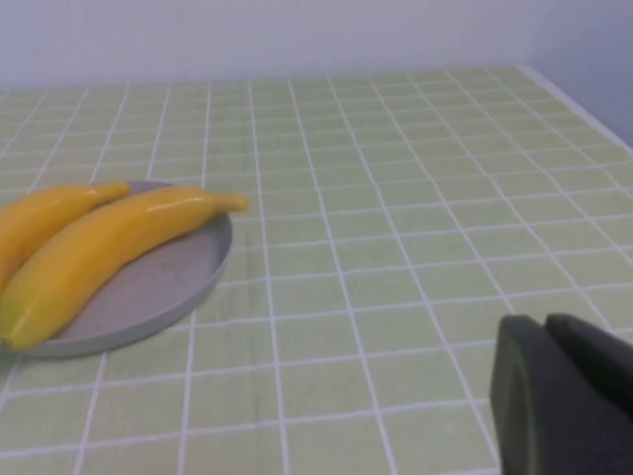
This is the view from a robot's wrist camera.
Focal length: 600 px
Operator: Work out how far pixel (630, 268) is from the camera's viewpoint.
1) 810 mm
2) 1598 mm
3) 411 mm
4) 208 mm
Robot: 3) 411 mm
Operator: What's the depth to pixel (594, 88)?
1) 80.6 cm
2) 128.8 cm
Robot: 1) 80.6 cm
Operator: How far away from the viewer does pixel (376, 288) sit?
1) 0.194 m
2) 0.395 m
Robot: 2) 0.395 m
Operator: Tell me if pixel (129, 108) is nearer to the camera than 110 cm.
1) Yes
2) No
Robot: 1) Yes
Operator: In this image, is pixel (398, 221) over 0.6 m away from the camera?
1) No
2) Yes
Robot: 1) No
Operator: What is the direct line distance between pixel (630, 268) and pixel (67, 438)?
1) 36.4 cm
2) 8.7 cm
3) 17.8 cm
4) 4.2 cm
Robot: 1) 36.4 cm
